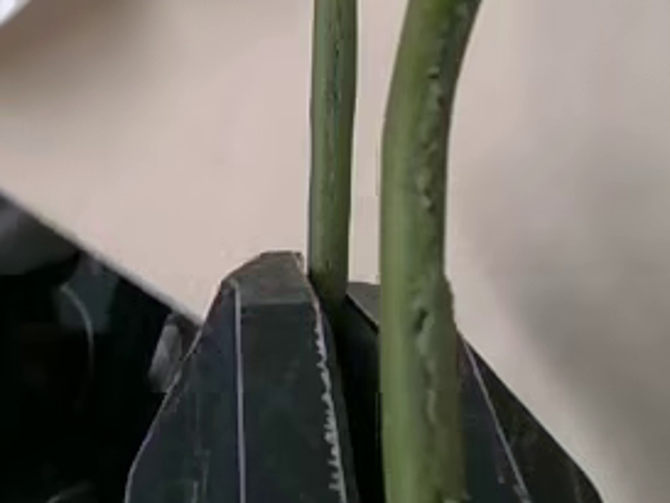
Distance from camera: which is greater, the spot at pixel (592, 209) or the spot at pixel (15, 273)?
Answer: the spot at pixel (15, 273)
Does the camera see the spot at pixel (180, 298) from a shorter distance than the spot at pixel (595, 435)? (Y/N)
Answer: N
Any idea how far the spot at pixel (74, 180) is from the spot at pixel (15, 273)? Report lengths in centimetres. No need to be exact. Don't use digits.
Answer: twenty-five centimetres
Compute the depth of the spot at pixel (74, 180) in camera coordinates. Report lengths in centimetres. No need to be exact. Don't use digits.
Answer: eighteen centimetres
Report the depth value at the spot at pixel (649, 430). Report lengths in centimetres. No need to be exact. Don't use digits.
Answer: twelve centimetres
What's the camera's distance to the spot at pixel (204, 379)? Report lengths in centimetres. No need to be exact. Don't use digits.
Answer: seven centimetres
